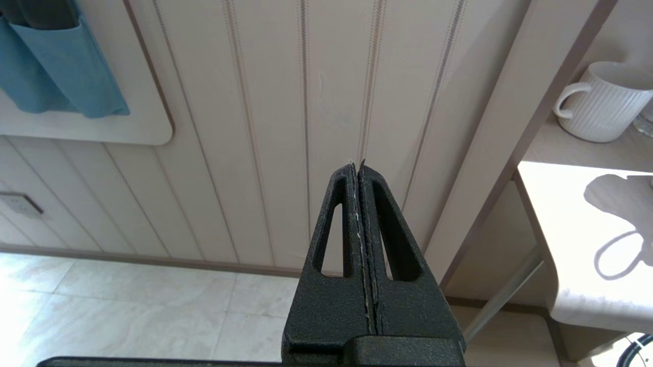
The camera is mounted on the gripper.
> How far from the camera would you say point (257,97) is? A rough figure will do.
About 63 cm.
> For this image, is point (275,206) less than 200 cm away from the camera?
yep
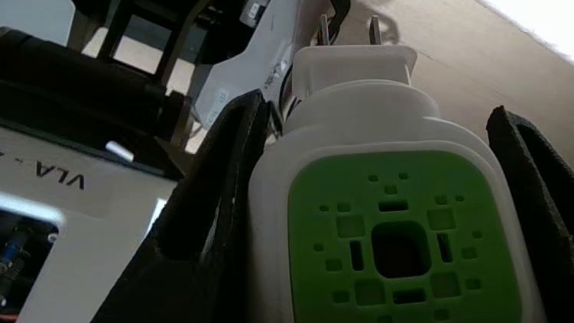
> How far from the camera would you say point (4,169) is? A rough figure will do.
About 32 cm.
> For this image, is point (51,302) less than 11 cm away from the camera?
nope
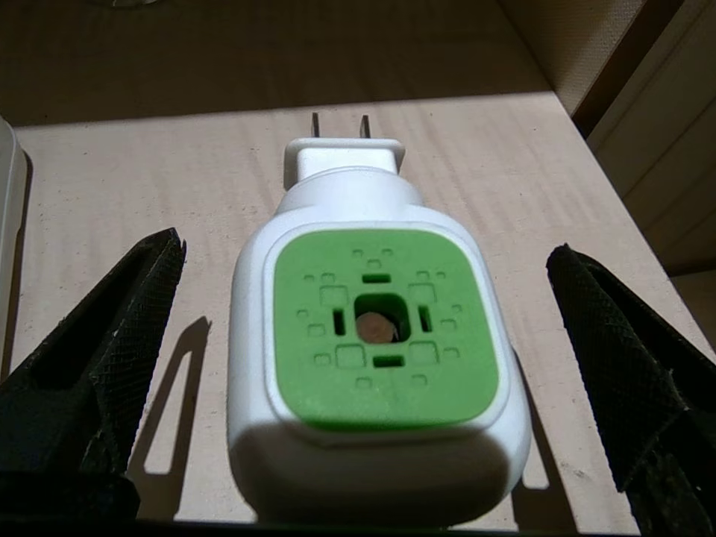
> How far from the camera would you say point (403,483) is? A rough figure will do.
About 7 cm.
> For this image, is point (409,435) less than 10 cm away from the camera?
yep
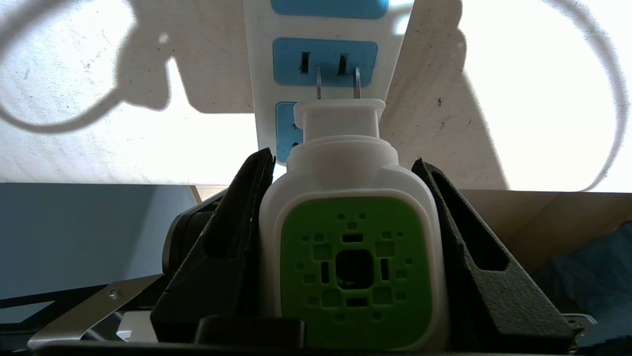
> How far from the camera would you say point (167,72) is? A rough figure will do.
About 13 cm.
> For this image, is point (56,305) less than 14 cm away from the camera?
nope
